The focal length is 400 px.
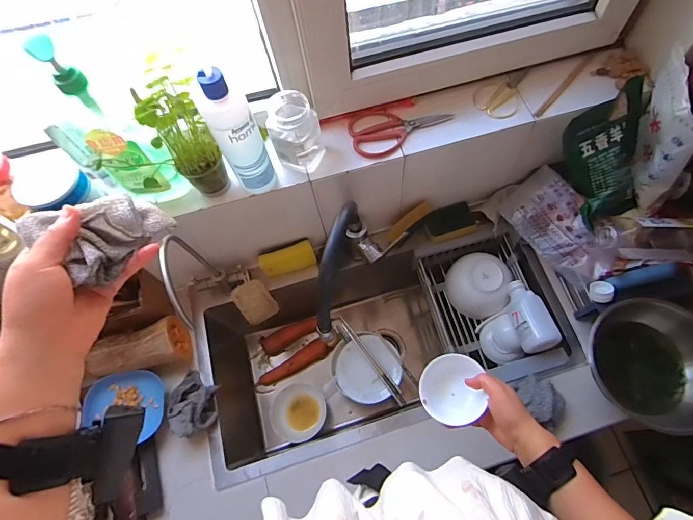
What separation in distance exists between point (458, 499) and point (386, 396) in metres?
0.60

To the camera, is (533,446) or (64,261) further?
(533,446)

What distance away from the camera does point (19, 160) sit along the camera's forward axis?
0.63 metres

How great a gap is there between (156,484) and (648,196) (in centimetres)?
107.1

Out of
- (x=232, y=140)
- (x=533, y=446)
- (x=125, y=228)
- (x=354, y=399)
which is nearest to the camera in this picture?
(x=125, y=228)

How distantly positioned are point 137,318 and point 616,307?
88.7 cm

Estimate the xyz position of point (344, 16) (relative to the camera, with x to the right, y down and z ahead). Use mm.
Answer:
(0, -347, 574)

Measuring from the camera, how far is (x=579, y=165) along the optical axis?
2.299 feet

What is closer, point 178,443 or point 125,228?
point 125,228

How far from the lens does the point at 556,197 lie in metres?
0.80

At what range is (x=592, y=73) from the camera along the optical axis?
0.74m

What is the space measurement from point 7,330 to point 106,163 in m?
0.35

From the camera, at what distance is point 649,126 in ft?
2.28

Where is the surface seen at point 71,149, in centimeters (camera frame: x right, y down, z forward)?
(-39.4, -16.1, 62.1)

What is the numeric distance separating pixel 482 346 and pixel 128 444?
70.8cm

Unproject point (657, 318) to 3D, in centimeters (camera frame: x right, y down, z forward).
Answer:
(57.7, 10.8, 69.6)

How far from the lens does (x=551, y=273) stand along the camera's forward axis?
83.3 centimetres

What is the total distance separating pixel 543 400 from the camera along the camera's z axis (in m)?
0.72

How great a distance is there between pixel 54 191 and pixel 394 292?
0.78 metres

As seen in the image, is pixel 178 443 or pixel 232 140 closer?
pixel 232 140

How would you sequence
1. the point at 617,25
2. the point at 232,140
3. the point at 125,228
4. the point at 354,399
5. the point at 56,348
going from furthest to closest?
the point at 354,399
the point at 617,25
the point at 232,140
the point at 125,228
the point at 56,348

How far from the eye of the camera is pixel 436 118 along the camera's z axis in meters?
0.72

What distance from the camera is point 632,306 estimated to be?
69.8 cm
